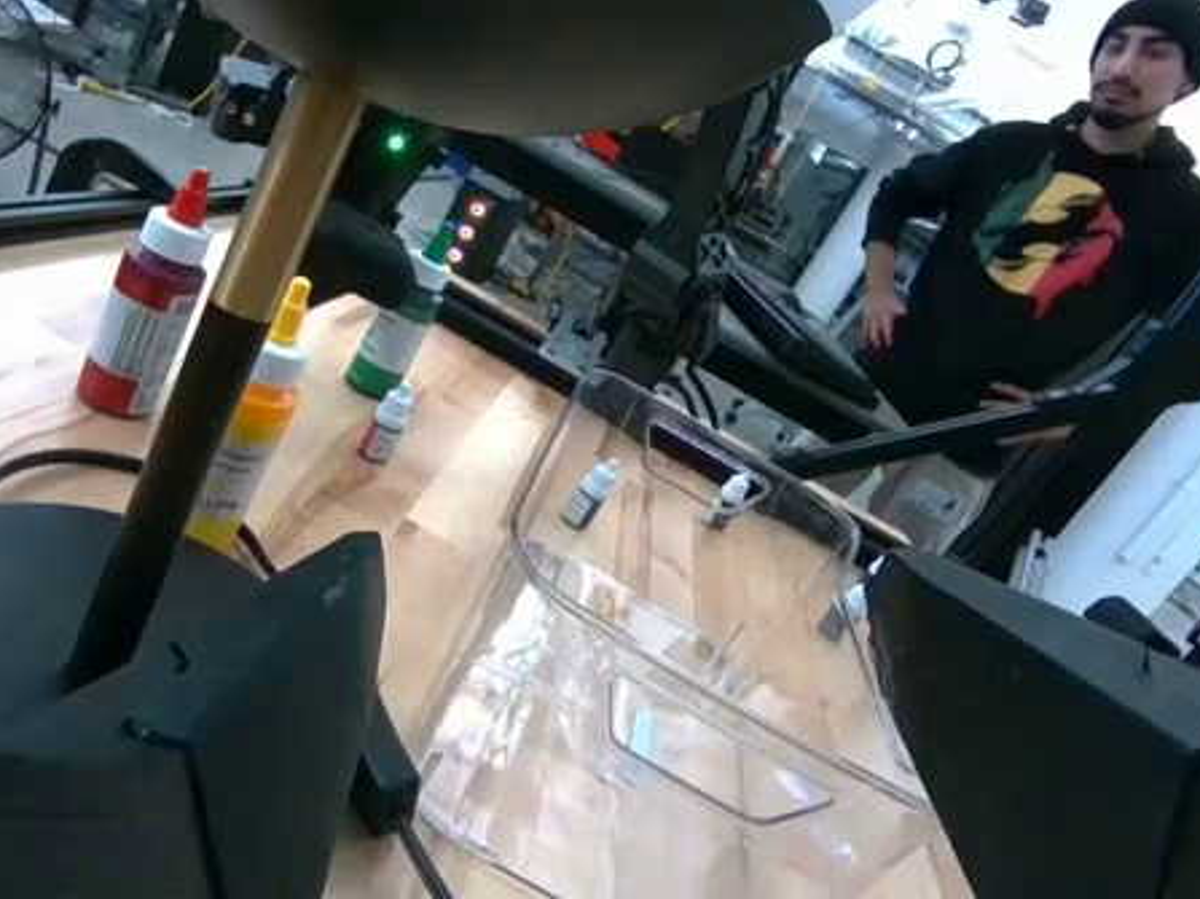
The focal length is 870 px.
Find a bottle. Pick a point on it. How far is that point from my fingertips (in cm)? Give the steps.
Where the fingertips would meet: at (638, 577), depth ≈ 11.0 cm
Bottle: at (159, 277), depth ≈ 39.3 cm
Ahead = object depth - fingertip depth = 39.3 - 11.0 = 28.3 cm
Right of the fingertips ≈ -19.1 cm
Down from the fingertips ≈ -8.6 cm
Distance = √(ahead² + right² + down²) = √(28.3² + (-19.1)² + (-8.6)²) = 35.2 cm
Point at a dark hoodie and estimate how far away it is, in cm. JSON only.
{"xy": [1083, 229], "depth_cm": 151.2}
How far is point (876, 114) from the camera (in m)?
3.819
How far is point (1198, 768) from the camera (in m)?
0.060
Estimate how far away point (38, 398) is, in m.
0.400
